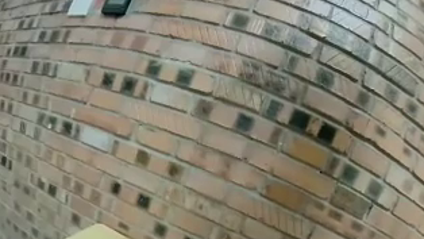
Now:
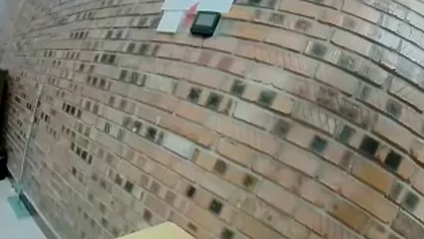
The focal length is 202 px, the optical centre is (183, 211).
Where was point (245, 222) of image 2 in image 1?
[176, 214]
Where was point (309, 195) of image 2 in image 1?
[239, 178]
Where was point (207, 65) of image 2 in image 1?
[119, 47]
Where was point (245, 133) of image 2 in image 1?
[164, 117]
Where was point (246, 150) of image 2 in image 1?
[167, 136]
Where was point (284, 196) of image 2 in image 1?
[213, 182]
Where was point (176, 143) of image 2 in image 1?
[93, 136]
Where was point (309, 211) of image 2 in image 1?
[241, 195]
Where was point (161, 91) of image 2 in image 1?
[73, 80]
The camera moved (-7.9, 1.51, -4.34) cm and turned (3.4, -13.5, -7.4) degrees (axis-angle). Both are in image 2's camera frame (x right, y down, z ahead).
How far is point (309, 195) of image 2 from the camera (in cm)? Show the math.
Match in image 1: (239, 178)
Lens distortion: too large to triangulate
Estimated depth ≈ 50.0 cm
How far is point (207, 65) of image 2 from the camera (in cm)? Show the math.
Match in image 1: (119, 47)
Lens distortion: too large to triangulate
Estimated depth ≈ 57.0 cm
